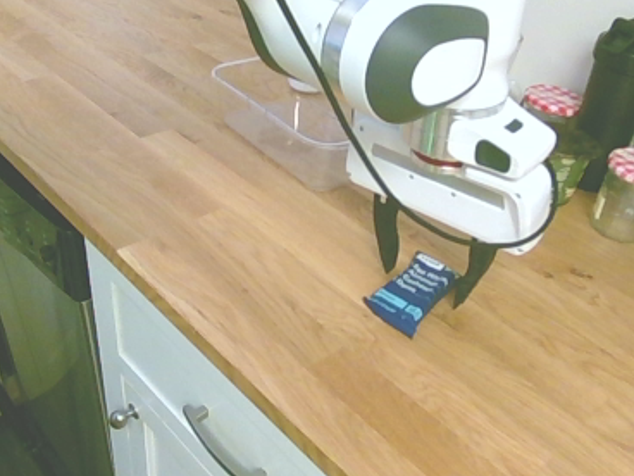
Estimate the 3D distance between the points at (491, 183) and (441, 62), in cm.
14.2
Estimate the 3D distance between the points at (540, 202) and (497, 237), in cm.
5.0
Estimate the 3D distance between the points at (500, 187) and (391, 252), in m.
0.167
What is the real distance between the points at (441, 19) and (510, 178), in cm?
15.1
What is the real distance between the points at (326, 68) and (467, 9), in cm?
10.4
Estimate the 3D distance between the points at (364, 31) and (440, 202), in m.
0.212
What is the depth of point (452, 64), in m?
0.460
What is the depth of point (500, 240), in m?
0.584
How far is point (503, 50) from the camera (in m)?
0.508
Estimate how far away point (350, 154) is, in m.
0.658
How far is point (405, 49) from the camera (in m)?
0.435
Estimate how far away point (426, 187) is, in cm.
61.3
